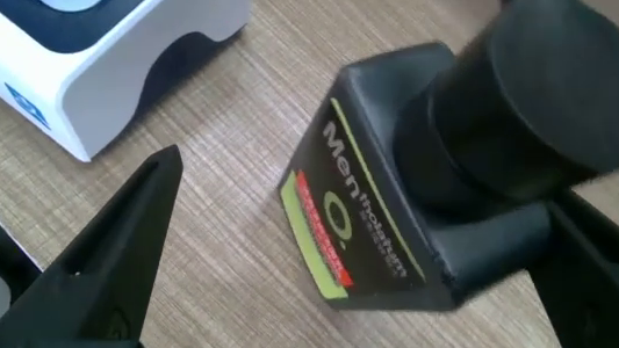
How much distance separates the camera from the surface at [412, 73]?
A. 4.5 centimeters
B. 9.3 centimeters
B
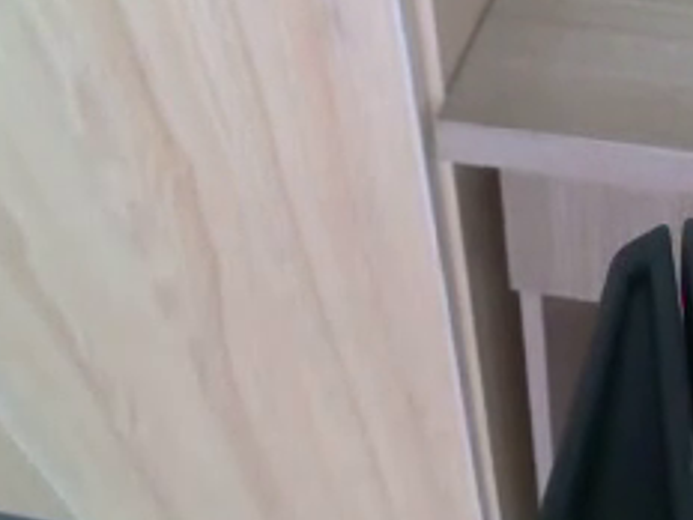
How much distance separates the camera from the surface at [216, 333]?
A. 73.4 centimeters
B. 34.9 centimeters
A
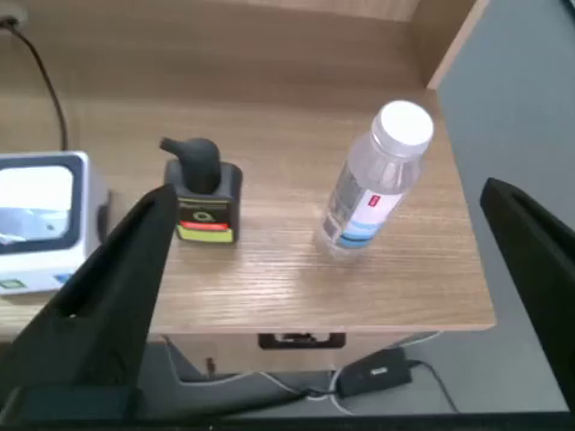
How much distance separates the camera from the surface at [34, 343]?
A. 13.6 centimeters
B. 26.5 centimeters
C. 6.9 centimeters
C
